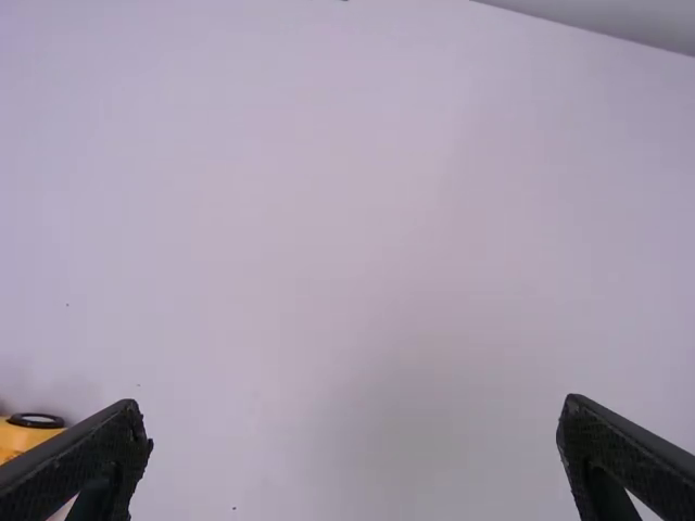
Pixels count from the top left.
Say which is more distant from the camera: the spot at pixel (113, 503) or the spot at pixel (84, 390).
the spot at pixel (84, 390)

Work out whether the spot at pixel (108, 459) or the spot at pixel (32, 175) is the more distant one.
the spot at pixel (32, 175)

Tell me the distance from the viewpoint to the spot at pixel (556, 342).
about 0.256 metres

In this picture, how far from the camera is the spot at pixel (666, 23)?
about 0.314 metres

Is the spot at pixel (278, 283) in excess of 0.5 metres from the lens?
no

What's the distance between the spot at pixel (556, 342) and the spot at pixel (108, 459)?
about 0.246 metres

Kindly provide the distance between the spot at pixel (32, 175) and the spot at pixel (278, 283).
about 0.201 metres

